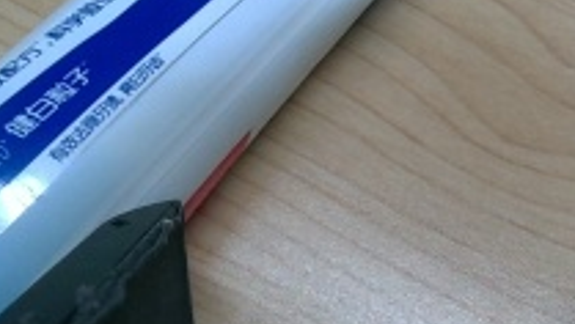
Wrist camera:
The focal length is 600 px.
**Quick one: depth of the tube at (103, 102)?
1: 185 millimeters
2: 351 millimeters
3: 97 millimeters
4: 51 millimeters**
3

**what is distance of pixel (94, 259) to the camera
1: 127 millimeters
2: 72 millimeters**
2

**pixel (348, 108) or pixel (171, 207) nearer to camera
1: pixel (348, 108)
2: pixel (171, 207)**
2

